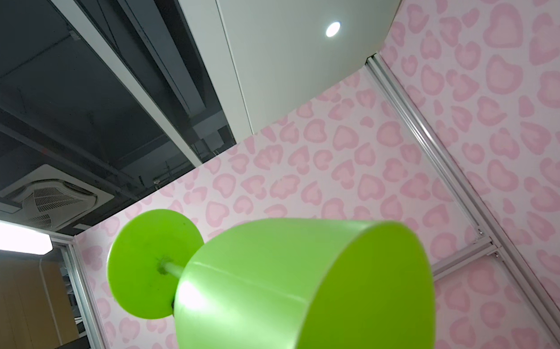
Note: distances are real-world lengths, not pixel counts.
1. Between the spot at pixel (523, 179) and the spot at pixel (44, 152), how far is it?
approx 268.3 cm
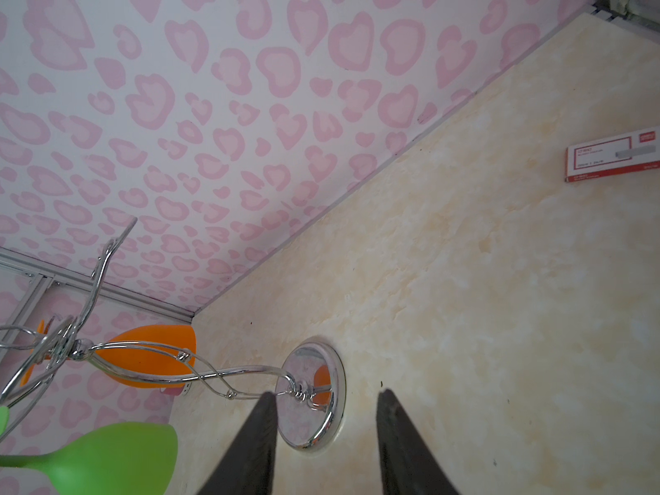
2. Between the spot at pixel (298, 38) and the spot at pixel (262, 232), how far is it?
approx 41.0 cm
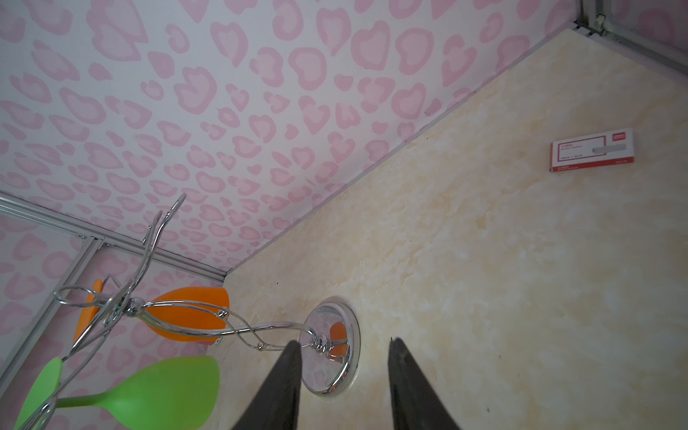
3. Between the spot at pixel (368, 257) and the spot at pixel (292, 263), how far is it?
approx 25.8 cm
